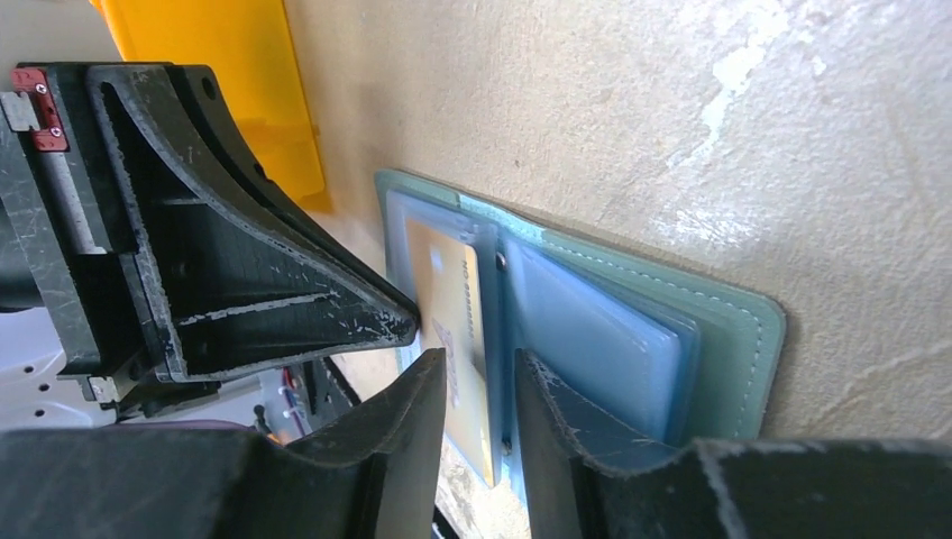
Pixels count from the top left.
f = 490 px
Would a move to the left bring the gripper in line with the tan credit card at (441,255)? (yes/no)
yes
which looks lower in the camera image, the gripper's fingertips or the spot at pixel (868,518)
the spot at pixel (868,518)
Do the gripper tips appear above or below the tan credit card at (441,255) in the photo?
below
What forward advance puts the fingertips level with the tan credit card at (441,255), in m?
0.034 meters
